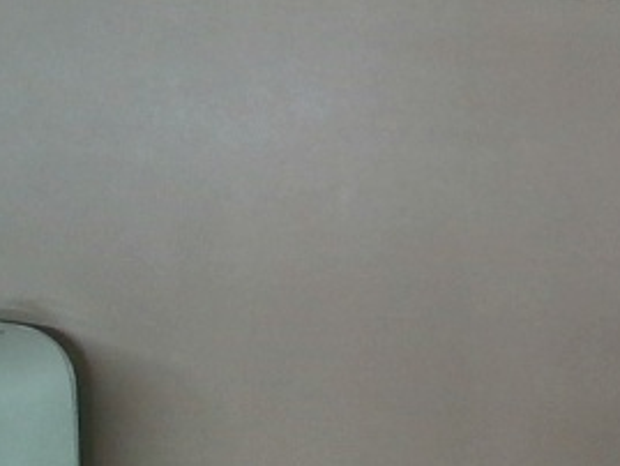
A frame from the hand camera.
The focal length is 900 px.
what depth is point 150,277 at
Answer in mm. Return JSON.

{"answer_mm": 649}

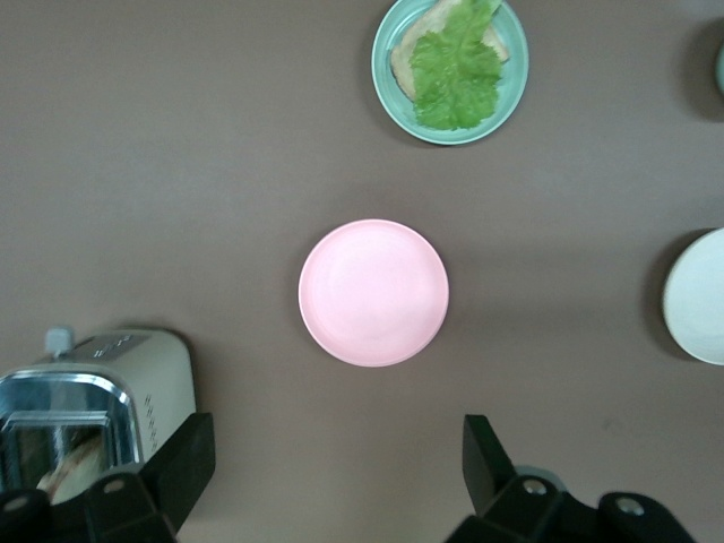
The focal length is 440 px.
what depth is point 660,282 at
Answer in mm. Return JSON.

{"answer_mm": 617}

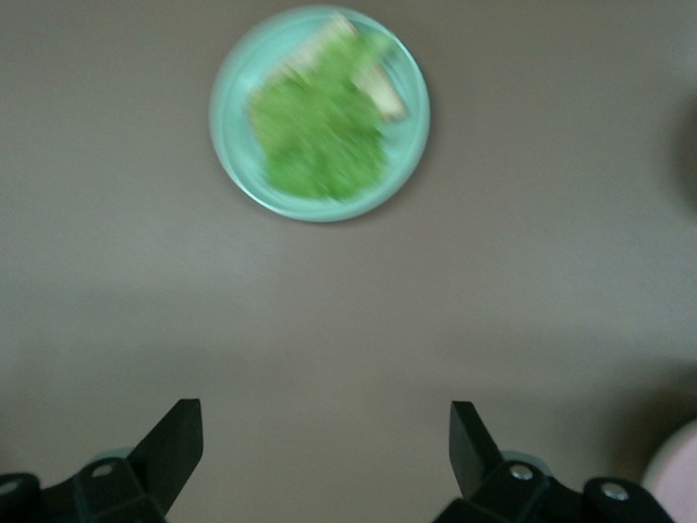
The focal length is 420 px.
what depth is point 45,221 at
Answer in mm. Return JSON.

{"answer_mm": 433}

